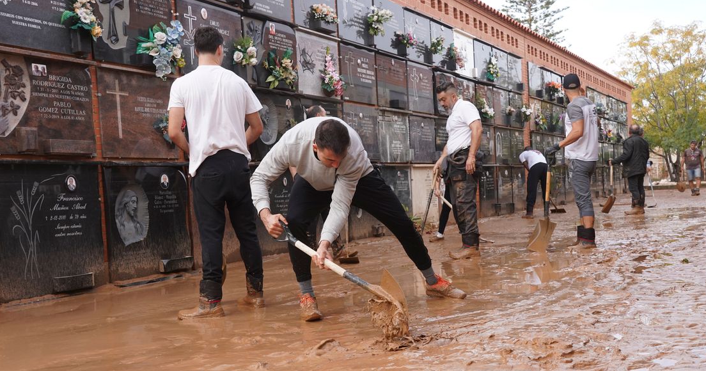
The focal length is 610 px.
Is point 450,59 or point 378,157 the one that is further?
point 450,59

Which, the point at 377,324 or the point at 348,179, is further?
the point at 348,179

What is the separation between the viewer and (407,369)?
258 cm

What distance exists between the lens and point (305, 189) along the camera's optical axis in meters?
3.92

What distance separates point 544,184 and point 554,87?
6872mm

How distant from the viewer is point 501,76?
53.6 feet

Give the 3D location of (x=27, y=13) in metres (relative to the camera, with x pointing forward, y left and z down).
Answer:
(5.30, 2.87, -1.51)

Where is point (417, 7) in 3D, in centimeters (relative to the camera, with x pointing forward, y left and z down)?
(1264, -133, -368)

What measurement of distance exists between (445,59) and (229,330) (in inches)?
430

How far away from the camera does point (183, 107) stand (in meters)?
4.09

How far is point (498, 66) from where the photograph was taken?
52.7 feet

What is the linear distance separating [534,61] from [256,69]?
44.3ft

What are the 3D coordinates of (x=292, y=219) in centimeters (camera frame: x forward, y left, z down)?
(390, 39, 22)

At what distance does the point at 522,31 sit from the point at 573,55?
222 inches

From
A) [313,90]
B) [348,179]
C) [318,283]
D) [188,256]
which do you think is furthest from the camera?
[313,90]

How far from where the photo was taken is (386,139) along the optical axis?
10.9 m

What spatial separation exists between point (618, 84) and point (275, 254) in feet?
84.0

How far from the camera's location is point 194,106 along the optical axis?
4.07m

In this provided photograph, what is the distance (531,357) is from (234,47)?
19.8 ft

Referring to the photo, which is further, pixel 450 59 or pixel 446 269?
pixel 450 59

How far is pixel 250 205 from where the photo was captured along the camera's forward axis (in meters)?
4.21

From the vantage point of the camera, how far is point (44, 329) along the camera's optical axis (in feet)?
12.8

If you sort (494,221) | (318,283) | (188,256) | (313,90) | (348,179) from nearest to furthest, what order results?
(348,179)
(318,283)
(188,256)
(313,90)
(494,221)
